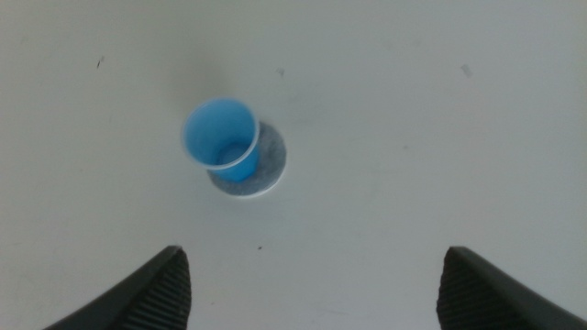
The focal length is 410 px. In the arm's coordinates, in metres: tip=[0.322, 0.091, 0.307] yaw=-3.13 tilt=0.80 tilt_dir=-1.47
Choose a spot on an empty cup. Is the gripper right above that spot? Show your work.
Empty cup: at (218, 136)
Spot straight below the gripper: below the picture
Gap right in the picture ~ -0.108 m
Gap up in the picture ~ 0.191 m
Picture right, in the arm's axes = (cos(yaw), sin(yaw)) = (cos(-3.13), sin(-3.13)) = (-1.000, -0.012)
Picture up, in the arm's axes = (-sin(yaw), cos(yaw)) = (0.012, -1.000)
Move = gap right * picture right + gap up * picture up = -0.108 * (-1.000, -0.012) + 0.191 * (0.012, -1.000) = (0.110, -0.190) m
Target = tip + move = (0.322, 0.091) + (0.110, -0.190) = (0.432, -0.099) m
Distance to move = sqrt(0.110**2 + (-0.190)**2) = 0.220 m
Lined up (within 0.02 m)? 0.220 >= 0.02, so no
